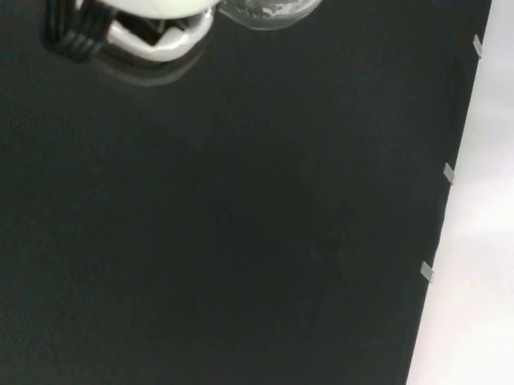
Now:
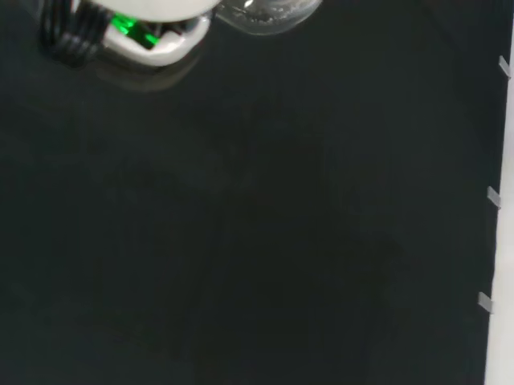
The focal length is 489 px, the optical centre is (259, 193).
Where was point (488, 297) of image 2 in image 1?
[430, 266]
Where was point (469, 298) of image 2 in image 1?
[412, 267]
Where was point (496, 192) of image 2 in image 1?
[451, 168]
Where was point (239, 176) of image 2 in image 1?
[218, 130]
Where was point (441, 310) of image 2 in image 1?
[387, 276]
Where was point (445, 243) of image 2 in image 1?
[399, 213]
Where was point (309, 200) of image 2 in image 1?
[282, 161]
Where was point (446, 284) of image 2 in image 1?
[395, 252]
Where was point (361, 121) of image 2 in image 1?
[340, 86]
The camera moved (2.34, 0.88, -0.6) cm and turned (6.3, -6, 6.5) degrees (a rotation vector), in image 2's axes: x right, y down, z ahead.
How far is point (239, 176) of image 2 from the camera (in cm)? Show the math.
Same point in image 1: (218, 130)
Lens distortion: small
With the camera's turn undone = (218, 130) rotated by (-6.3, 6, -6.5) degrees = (266, 186)
Disparity in x = 266 - 239 = 27 px
Pixels from centre = 266 - 259 = 7 px
Depth = (focal length * move right - pixels from centre * move ahead) / disparity = (489 * 2.34 - 7 * (-0.6)) / 27 = (1144.26 - (-4.2)) / 27 = 1148.46 / 27 = 42.5 cm
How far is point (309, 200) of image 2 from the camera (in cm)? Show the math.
Same point in image 1: (282, 161)
Lens distortion: small
With the camera's turn undone = (282, 161) rotated by (-6.3, 6, -6.5) degrees = (333, 209)
Disparity in x = 333 - 309 = 24 px
Pixels from centre = 333 - 259 = 74 px
Depth = (focal length * move right - pixels from centre * move ahead) / disparity = (489 * 2.34 - 74 * (-0.6)) / 24 = (1144.26 - (-44.4)) / 24 = 1188.66 / 24 = 49.5 cm
